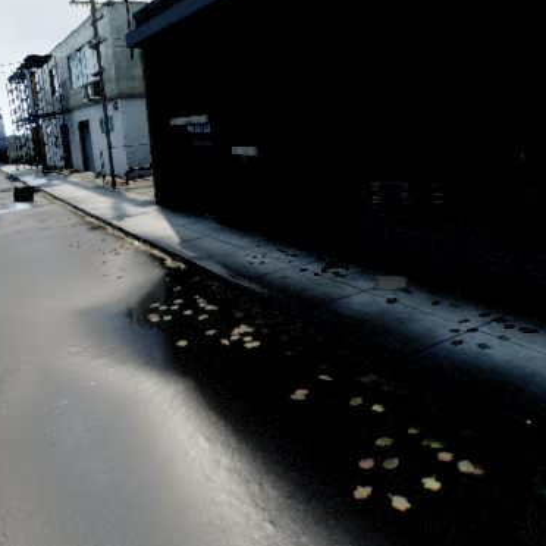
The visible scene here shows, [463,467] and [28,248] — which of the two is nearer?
[463,467]

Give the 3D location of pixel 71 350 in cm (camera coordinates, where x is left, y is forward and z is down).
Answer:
(313, 699, 118)

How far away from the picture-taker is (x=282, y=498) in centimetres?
439

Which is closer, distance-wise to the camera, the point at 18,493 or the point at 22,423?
the point at 18,493

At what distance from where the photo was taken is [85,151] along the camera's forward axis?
113 feet

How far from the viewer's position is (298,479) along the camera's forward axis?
4.61m

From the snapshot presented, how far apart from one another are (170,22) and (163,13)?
49 cm

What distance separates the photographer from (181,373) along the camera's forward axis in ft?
20.8

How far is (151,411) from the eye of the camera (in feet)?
18.2

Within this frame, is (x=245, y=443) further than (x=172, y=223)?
No

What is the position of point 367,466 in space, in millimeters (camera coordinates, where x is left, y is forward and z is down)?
(-829, 4794, 1770)

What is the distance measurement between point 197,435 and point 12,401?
2.53 m

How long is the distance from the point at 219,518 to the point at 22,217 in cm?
1756

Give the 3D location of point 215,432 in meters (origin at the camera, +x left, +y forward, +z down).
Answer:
(0.66, 5.21, 1.69)

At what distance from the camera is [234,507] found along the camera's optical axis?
4.27 metres

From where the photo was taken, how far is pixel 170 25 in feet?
36.5

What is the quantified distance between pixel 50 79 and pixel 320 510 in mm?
40092

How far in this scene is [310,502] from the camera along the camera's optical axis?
4360 millimetres

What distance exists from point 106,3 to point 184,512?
24.9 meters

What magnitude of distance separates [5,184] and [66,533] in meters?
34.2

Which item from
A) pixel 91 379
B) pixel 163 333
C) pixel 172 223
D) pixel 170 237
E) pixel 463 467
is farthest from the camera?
pixel 172 223

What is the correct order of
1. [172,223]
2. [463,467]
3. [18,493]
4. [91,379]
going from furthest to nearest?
[172,223] → [91,379] → [463,467] → [18,493]

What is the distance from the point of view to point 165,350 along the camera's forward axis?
6979 millimetres
